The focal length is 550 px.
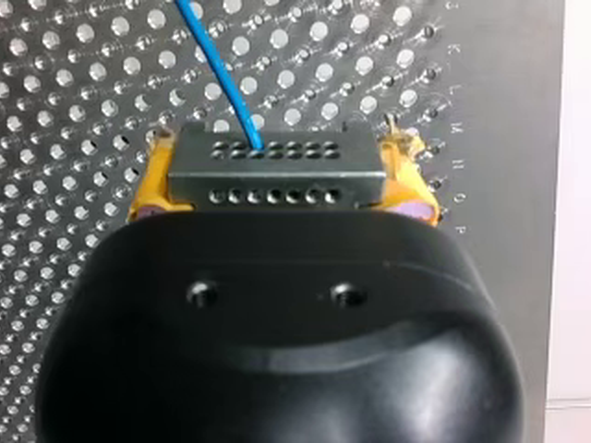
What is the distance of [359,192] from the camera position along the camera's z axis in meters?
0.122

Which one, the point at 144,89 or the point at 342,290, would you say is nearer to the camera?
the point at 342,290

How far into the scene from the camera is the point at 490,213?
31.7 centimetres

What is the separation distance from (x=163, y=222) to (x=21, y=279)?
0.321m

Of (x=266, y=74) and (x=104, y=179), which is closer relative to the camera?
(x=266, y=74)

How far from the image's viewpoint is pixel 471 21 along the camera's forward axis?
27.2 cm

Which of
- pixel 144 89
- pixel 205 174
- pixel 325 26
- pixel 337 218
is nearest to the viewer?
pixel 337 218

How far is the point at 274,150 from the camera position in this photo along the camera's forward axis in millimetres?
128

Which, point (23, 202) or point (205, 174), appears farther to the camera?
point (23, 202)

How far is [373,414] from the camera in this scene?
7.0 cm

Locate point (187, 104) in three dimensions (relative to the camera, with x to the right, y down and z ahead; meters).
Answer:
(-0.059, -0.064, 0.300)

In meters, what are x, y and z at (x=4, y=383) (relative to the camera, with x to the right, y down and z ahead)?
(-0.225, 0.125, 0.414)

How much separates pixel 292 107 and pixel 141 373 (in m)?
0.241

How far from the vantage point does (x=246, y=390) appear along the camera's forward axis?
68 millimetres

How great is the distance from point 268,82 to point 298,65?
0.058 feet

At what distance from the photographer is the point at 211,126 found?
0.306 meters

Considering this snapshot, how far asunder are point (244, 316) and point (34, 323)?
36.2cm

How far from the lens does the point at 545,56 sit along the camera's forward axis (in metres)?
0.277

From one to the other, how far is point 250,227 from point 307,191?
0.031 meters

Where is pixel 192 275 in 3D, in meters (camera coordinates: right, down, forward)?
(-0.015, 0.008, 0.082)

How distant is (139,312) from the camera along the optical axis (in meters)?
0.076

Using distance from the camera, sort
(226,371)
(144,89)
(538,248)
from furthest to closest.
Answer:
(538,248) → (144,89) → (226,371)

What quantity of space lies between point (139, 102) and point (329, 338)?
10.30 inches
